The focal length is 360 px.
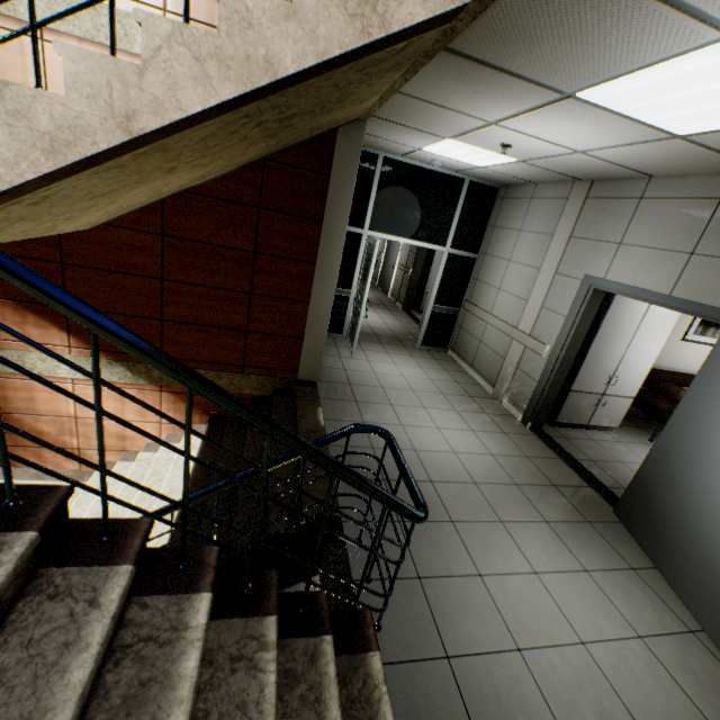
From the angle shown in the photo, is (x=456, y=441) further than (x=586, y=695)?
Yes

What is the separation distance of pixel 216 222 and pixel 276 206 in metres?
0.70

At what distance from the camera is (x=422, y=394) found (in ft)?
18.0

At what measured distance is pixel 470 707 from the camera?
6.34 feet

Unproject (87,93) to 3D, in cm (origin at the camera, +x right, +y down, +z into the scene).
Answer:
(-108, -105, 143)

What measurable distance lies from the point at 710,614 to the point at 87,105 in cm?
479

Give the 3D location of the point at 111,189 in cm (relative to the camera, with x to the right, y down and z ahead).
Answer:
(-160, -110, 233)

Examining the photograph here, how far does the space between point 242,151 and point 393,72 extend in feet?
4.32

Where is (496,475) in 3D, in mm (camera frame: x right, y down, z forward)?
(1497, 1263, 3943)

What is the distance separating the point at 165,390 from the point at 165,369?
410 centimetres

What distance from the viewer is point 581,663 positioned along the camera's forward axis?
89.4 inches

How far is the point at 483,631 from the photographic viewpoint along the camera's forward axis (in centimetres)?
232

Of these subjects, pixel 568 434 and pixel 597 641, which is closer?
pixel 597 641

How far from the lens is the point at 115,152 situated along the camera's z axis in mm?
1601

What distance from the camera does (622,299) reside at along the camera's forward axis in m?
4.66

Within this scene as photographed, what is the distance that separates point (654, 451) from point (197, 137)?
4.44 meters

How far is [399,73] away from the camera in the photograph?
7.91 feet

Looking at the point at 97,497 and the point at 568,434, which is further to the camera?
the point at 568,434

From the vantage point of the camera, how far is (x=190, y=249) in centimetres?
416

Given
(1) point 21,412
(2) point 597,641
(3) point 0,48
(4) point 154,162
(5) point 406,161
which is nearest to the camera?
(4) point 154,162

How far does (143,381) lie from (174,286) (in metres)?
1.35

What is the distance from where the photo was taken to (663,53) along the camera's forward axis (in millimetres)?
1746

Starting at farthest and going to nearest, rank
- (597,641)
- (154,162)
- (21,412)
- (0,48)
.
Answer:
1. (21,412)
2. (0,48)
3. (597,641)
4. (154,162)
